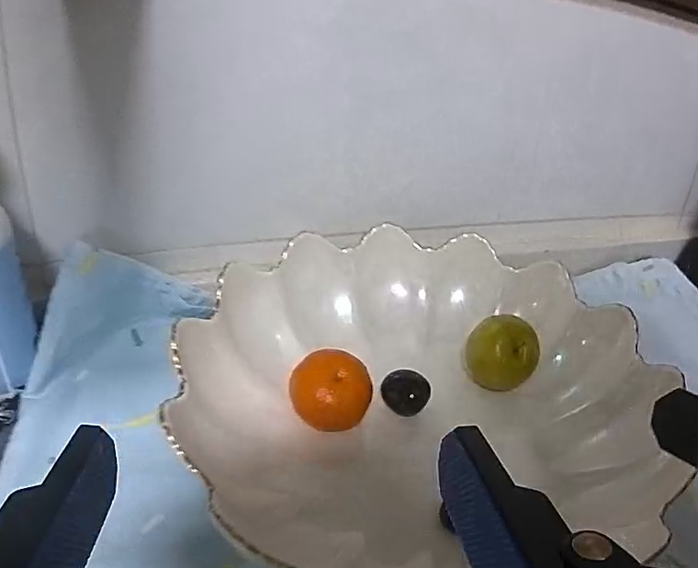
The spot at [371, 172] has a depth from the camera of 385 millimetres.
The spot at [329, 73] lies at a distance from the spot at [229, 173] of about 91 millimetres.
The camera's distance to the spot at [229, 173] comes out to 351 millimetres.
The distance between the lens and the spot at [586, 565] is 72 millimetres.
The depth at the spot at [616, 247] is 486 millimetres.
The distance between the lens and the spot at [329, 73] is 335 millimetres.
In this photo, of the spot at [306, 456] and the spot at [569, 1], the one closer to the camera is the spot at [306, 456].
